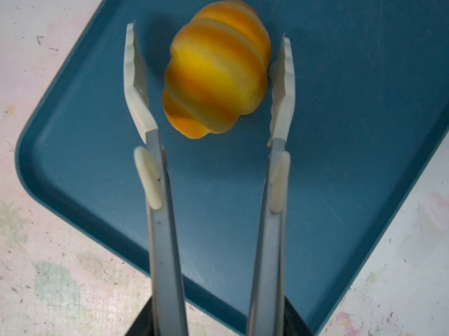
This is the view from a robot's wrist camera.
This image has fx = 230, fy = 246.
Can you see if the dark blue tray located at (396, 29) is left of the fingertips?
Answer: no
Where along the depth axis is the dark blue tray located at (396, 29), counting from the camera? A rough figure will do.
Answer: 19 cm
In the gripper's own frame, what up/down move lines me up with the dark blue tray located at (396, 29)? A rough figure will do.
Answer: up 10 cm
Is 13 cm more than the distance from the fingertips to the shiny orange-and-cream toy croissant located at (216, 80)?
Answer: yes
